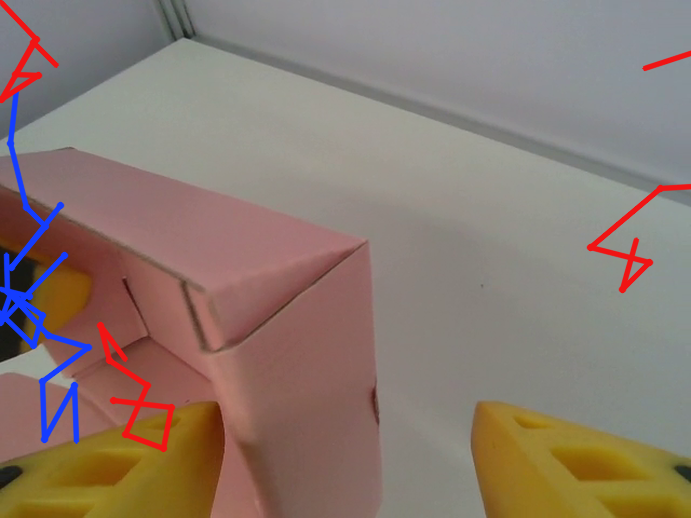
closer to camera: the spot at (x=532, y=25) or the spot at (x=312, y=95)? The spot at (x=532, y=25).
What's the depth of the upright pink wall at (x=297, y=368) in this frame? 8.7 cm.
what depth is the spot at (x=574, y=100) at 40.5 cm.
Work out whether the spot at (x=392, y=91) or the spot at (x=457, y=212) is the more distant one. The spot at (x=392, y=91).
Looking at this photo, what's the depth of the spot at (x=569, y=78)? 39.4 cm.
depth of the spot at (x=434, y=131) 45.8 cm.
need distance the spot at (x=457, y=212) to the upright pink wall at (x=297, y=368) 32.2 cm.
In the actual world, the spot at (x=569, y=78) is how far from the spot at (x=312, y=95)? 28.6 cm.
